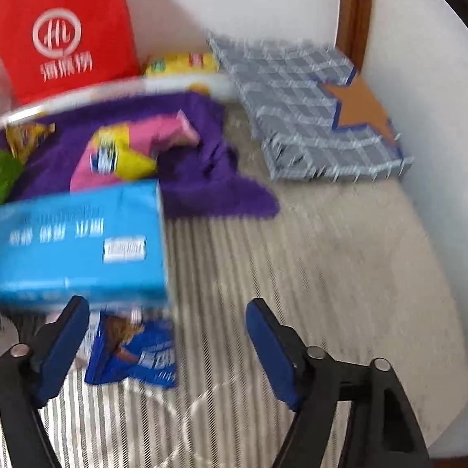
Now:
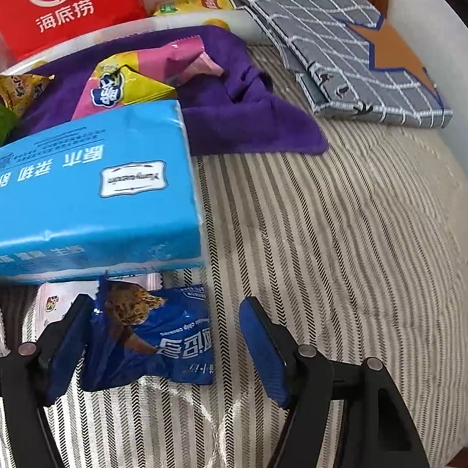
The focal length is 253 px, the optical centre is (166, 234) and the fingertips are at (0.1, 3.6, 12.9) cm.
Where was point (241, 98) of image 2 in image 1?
[209, 172]
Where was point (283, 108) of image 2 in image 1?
[241, 184]
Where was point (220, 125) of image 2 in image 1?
[189, 200]
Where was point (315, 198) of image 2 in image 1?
[262, 253]
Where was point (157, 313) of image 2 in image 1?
[138, 336]
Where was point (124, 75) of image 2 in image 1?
[118, 148]
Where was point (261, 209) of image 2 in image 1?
[217, 263]
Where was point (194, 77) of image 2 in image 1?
[175, 146]
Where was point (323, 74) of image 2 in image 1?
[281, 147]
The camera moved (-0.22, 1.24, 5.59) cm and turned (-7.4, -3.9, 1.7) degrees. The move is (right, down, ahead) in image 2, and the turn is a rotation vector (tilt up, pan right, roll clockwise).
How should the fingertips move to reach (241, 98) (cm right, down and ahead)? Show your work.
Same point in image 1: (209, 172)
Lens distortion: too large to triangulate
Depth by eye ~ 17.4 cm
Right of the camera ~ 6.0 cm
Down from the camera ~ -10.9 cm
From the fingertips = (right, down, depth) - fingertips = (6.0, -10.9, 17.4) - (0.1, 3.6, 12.9) = (5.9, -14.5, 4.5) cm
Between the fingers? no
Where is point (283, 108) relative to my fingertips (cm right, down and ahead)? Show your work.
Same point in image 1: (241, 184)
Lens distortion: too large to triangulate
Depth by eye ~ 14.5 cm
Right of the camera ~ 8.0 cm
Down from the camera ~ -8.7 cm
From the fingertips = (right, down, depth) - fingertips = (8.0, -8.7, 14.5) - (0.1, 3.6, 12.9) = (7.9, -12.3, 1.6) cm
Between the fingers? no
